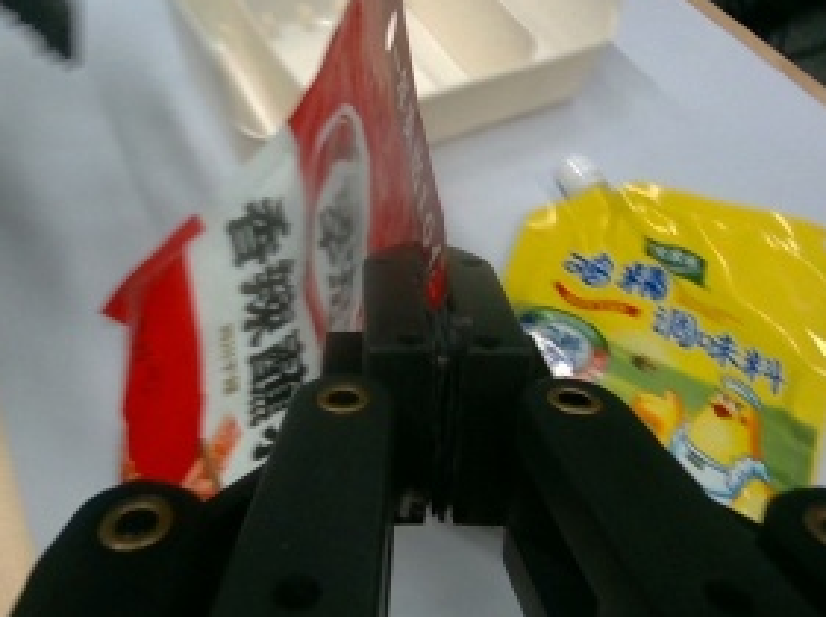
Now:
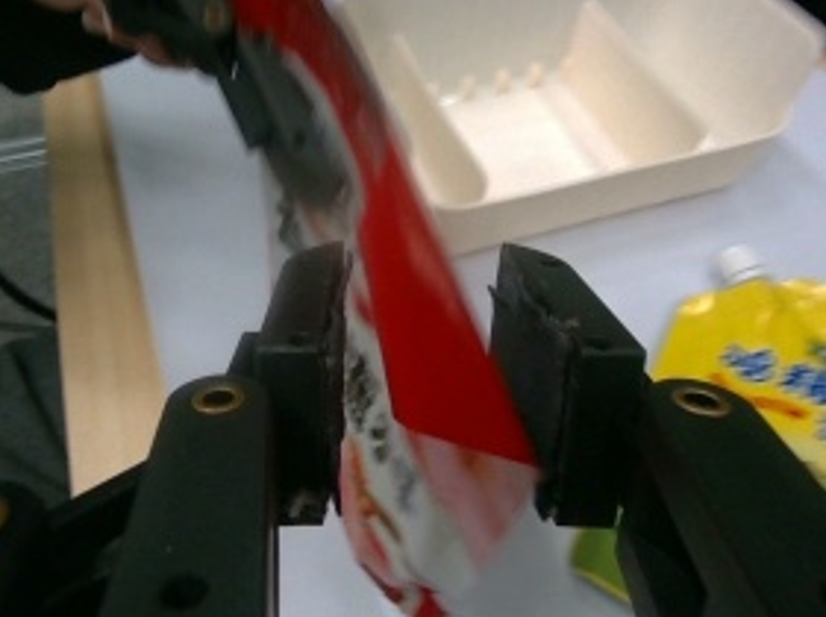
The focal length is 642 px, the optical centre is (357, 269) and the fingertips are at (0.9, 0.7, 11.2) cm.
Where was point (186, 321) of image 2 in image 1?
[10, 311]
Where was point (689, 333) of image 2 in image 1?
[533, 246]
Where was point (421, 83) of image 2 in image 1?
[244, 10]
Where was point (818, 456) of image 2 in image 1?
[651, 350]
